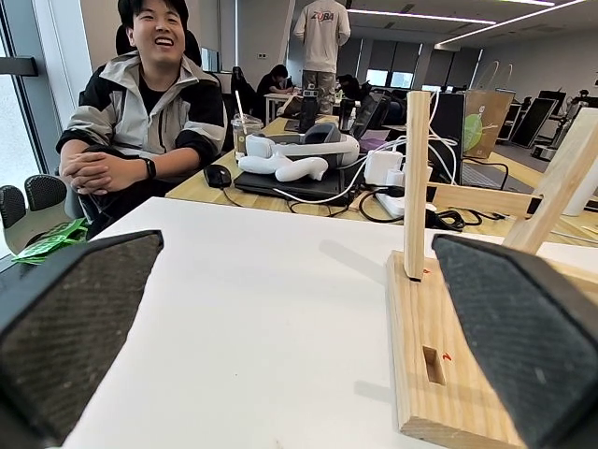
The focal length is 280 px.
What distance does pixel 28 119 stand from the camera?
3.971ft

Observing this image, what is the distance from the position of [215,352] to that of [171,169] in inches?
28.11

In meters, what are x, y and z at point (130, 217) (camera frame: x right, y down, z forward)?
(-0.283, -0.027, 0.478)

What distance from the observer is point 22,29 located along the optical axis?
1.06m

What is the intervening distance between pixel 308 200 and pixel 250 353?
40.0 centimetres

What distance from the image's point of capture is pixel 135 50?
905mm

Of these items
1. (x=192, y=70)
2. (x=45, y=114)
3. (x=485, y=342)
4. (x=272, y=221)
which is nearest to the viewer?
(x=485, y=342)

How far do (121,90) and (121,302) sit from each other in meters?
1.09

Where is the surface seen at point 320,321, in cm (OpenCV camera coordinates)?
(2.4, 9.5, 30.6)

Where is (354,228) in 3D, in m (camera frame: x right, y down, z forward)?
(0.101, -0.009, 0.509)

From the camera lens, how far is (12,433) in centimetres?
4.5

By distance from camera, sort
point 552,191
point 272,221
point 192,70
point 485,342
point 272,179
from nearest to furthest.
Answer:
point 485,342 < point 552,191 < point 272,221 < point 272,179 < point 192,70

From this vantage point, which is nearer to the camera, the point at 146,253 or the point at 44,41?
the point at 146,253

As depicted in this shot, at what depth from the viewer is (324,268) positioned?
391 millimetres

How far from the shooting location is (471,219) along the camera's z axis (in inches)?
24.00

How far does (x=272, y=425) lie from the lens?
210 millimetres

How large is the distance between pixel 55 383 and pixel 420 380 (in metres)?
0.24

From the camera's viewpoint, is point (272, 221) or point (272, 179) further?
point (272, 179)

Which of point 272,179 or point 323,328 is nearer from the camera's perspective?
point 323,328

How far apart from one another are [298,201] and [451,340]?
1.326ft

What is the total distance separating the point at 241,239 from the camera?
44.3cm

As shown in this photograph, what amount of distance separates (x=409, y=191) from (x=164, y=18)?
91.2 cm

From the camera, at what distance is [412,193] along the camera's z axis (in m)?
0.29
